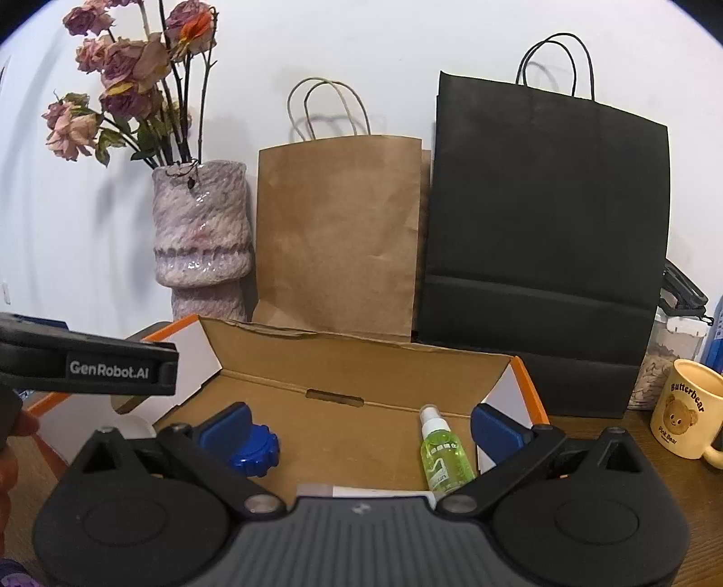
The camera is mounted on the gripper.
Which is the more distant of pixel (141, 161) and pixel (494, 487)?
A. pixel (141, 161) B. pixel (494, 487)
A
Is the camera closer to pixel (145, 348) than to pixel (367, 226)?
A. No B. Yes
B
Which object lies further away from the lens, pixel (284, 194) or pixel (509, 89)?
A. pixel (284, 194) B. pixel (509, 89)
A
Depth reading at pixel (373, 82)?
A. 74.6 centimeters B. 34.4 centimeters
B
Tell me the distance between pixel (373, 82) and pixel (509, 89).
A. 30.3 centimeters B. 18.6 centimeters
B
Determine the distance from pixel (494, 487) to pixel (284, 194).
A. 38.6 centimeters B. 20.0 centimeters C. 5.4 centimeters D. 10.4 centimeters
A
